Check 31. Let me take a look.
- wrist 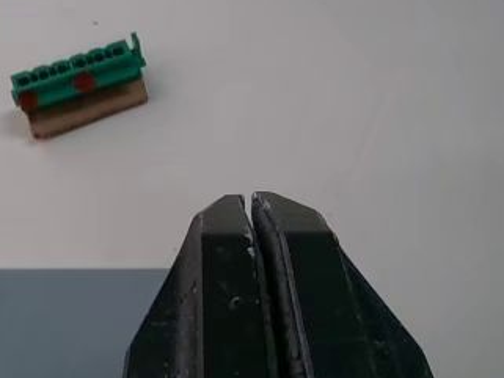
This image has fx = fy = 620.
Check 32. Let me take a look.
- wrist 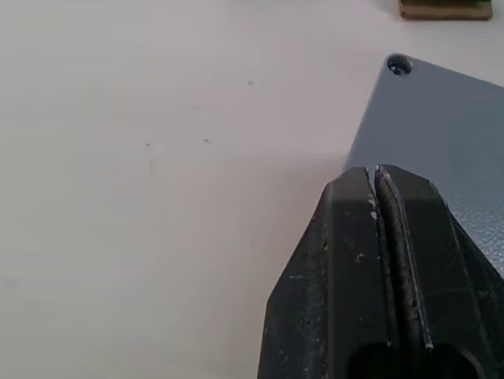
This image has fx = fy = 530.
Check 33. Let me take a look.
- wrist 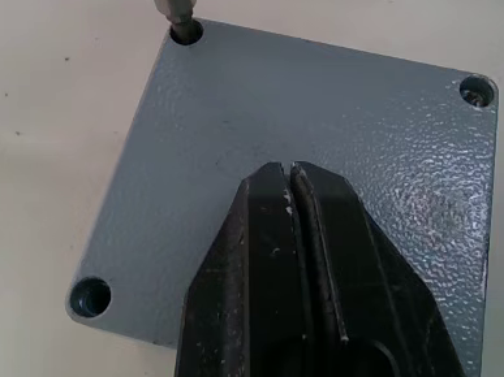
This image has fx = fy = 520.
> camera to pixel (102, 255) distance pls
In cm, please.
Close to 9.9 cm.
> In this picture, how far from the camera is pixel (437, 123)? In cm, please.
About 10.7 cm.
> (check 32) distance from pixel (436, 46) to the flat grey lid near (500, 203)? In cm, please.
The distance is about 12.1 cm.
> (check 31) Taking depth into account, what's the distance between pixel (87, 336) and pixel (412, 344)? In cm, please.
approx 8.0 cm
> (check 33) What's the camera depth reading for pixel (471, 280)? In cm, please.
Somewhere near 9.7 cm.
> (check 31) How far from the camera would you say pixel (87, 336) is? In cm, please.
It's 12.7 cm away.
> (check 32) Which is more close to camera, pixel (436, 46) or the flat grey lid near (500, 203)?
The flat grey lid near (500, 203), by the look of it.
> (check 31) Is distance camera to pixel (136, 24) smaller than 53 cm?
yes
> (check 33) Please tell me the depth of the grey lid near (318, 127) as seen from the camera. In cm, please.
Its depth is about 10.6 cm.
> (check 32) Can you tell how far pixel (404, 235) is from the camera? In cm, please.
I'd estimate 6.9 cm.
